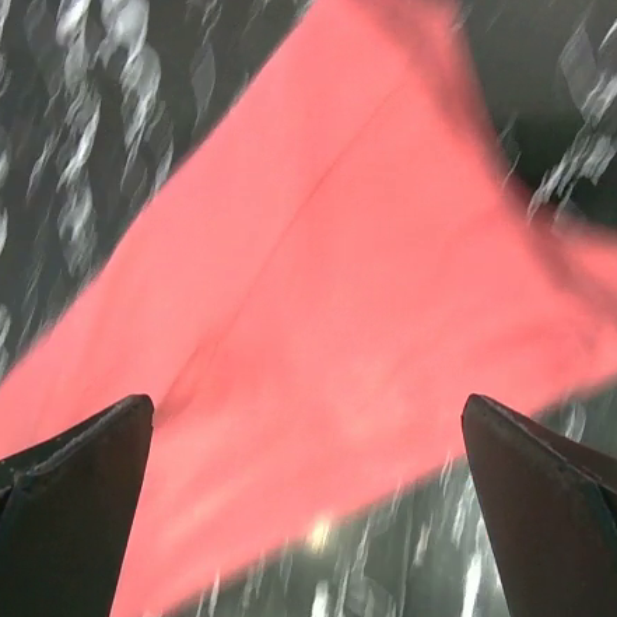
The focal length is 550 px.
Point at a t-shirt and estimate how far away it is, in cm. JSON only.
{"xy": [321, 316], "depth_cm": 34.5}
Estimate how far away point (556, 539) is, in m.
0.09
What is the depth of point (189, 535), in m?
0.40
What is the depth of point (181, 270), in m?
0.37
